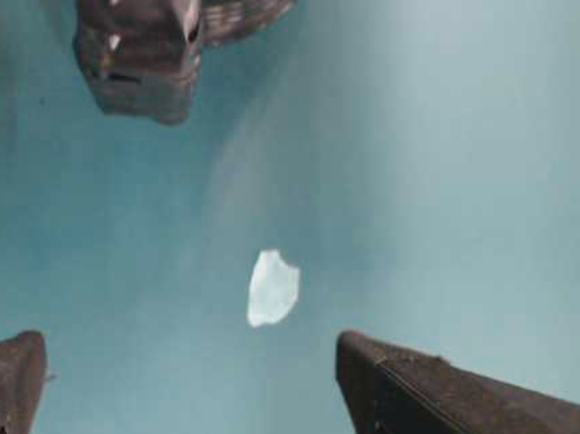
- Ignore everything else; how wide is the small pale scrap?
- 1.2cm.
- How long is the small pale scrap in actual size?
- 1.8cm.
- If I'm looking through this camera, how far away is the small pale scrap?
- 21.0cm.
